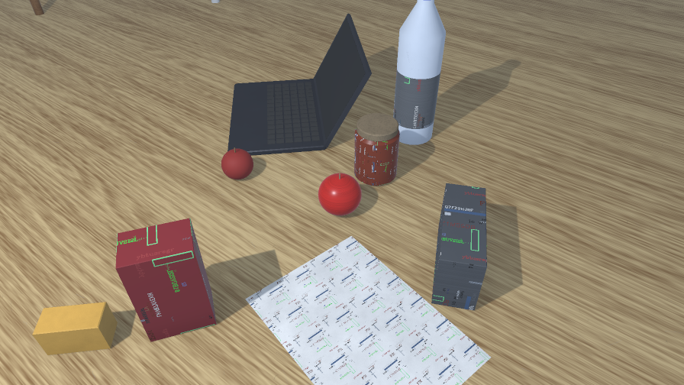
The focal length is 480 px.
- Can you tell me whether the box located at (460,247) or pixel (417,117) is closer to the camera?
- the box located at (460,247)
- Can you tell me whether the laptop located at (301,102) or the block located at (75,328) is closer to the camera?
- the block
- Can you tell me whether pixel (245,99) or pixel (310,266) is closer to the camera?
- pixel (310,266)
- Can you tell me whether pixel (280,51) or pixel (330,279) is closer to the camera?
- pixel (330,279)
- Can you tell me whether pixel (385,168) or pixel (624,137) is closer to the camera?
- pixel (385,168)
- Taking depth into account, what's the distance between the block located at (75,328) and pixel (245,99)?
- 0.677 m
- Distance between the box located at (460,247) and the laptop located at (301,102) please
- 0.616 m
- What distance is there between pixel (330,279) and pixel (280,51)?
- 0.855 m
